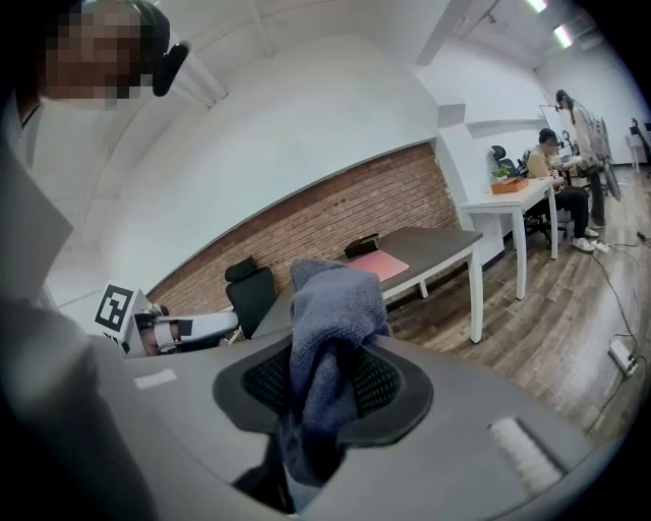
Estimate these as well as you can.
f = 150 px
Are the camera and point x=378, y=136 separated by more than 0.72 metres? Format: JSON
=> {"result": true}
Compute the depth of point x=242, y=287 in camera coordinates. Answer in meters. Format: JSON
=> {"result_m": 1.3}
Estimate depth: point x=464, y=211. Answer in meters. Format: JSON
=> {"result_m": 1.0}
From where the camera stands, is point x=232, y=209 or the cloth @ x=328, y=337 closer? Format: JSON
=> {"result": "cloth @ x=328, y=337"}
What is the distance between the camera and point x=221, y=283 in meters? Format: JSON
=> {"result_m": 1.5}
